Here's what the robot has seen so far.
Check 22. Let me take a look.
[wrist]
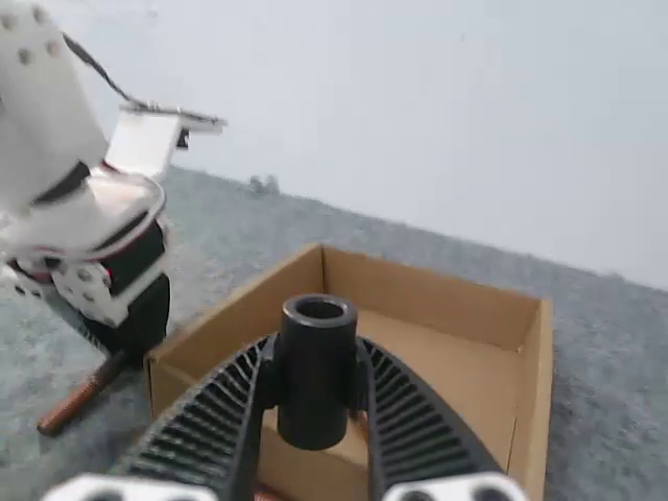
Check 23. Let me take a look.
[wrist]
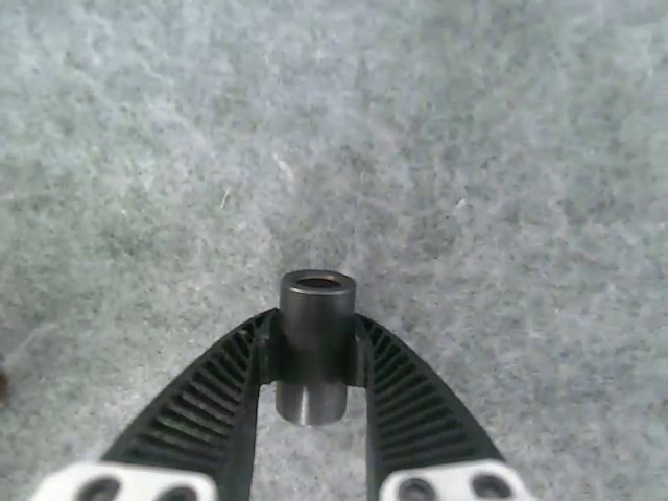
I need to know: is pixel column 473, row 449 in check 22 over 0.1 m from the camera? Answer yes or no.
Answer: No.
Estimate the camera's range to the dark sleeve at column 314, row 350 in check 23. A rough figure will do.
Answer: The range from the camera to the dark sleeve at column 314, row 350 in check 23 is 0.11 m.
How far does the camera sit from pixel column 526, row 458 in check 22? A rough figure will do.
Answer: Along the camera's viewing axis, pixel column 526, row 458 in check 22 is 0.17 m out.
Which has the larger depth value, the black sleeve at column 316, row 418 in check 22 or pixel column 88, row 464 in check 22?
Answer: Comparing how far the black sleeve at column 316, row 418 in check 22 and pixel column 88, row 464 in check 22 are from the camera, the farther is pixel column 88, row 464 in check 22.
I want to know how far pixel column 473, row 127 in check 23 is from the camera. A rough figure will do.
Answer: Pixel column 473, row 127 in check 23 has a depth from the camera of 0.13 m.
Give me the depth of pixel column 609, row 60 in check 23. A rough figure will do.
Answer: Pixel column 609, row 60 in check 23 is at a depth of 0.12 m.
